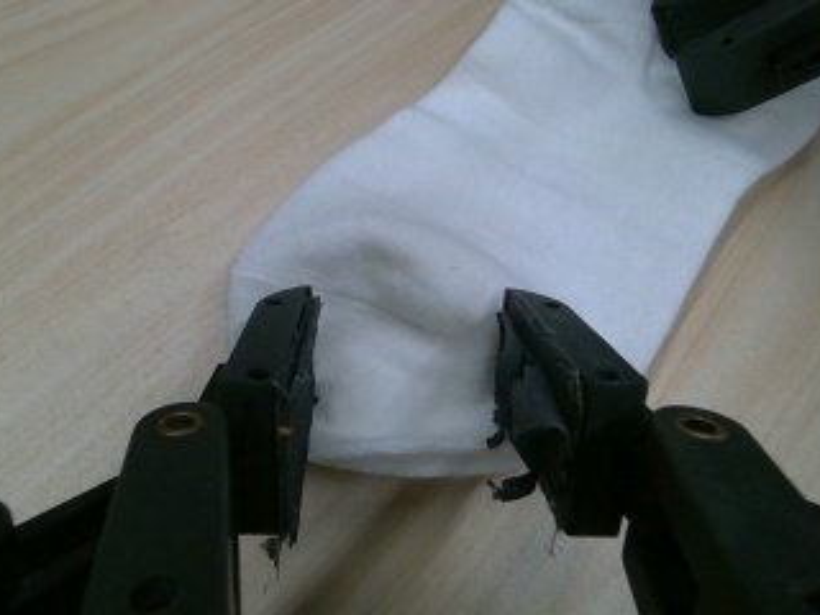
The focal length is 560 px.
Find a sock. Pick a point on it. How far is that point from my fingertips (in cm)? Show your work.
Where the fingertips would meet: at (408, 344), depth: about 11.4 cm
Sock: at (547, 185), depth: about 13.5 cm
Forward = object depth - fingertip depth = 13.5 - 11.4 = 2.1 cm
Right of the fingertips: about 3.5 cm
Down from the fingertips: about -3.7 cm
Distance = sqrt(forward^2 + right^2 + down^2) = sqrt(2.1^2 + 3.5^2 + (-3.7)^2) = 5.5 cm
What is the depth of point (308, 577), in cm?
9.8
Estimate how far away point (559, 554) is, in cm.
10.4
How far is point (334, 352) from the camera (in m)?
0.099
